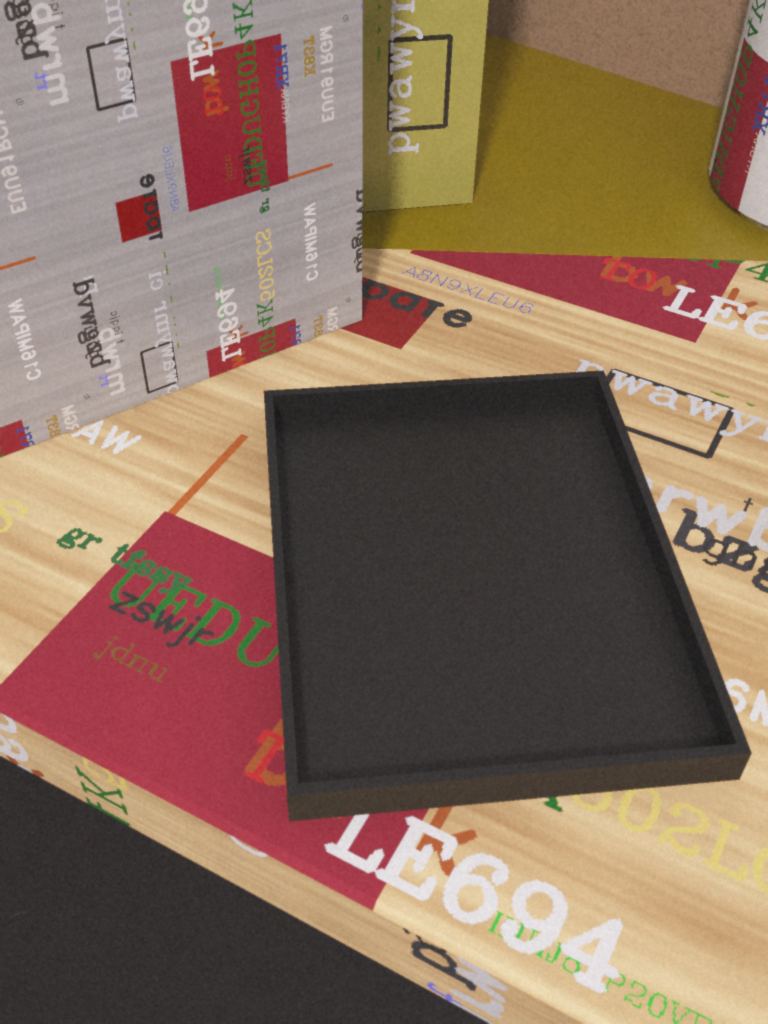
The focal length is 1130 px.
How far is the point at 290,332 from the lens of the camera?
378mm

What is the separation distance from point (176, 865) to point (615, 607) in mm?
818

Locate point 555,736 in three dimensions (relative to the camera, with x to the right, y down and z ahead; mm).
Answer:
(42, 55, 274)

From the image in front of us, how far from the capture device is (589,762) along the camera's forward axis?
25.9 centimetres

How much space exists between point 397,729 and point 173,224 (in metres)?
0.158

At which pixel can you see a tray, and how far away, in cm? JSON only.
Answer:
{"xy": [480, 601], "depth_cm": 30.3}

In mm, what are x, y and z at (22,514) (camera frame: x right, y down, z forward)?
(-105, 1, 327)

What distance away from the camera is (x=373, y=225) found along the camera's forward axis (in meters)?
0.436

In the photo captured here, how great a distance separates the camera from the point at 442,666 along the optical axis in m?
0.288

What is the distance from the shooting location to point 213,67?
0.302 metres

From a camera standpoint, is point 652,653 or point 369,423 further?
point 369,423

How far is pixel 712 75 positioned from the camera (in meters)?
0.502

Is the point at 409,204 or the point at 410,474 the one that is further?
the point at 409,204

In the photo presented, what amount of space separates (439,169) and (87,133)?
0.573 feet

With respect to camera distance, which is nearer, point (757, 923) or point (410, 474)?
point (757, 923)

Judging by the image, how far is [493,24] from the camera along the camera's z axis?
554 millimetres

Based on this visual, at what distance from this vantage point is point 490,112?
0.501 m

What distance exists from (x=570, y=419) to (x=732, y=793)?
0.433 feet
